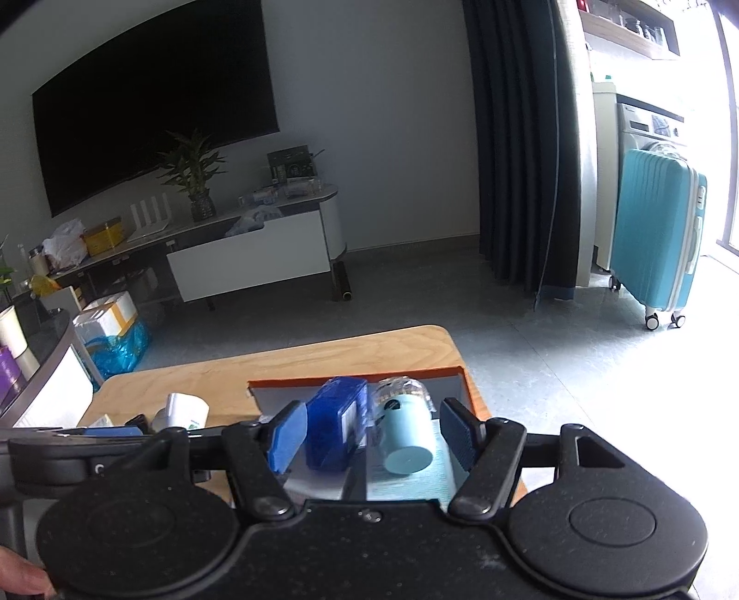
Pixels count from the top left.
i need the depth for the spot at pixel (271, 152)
131.4 cm

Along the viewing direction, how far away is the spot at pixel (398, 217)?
154.4 cm

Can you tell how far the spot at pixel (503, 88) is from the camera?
95.5 cm

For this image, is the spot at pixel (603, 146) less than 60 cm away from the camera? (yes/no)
no

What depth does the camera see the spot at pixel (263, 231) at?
107.5 cm

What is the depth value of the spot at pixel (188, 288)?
113.6 cm

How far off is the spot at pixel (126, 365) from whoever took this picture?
108.1 cm

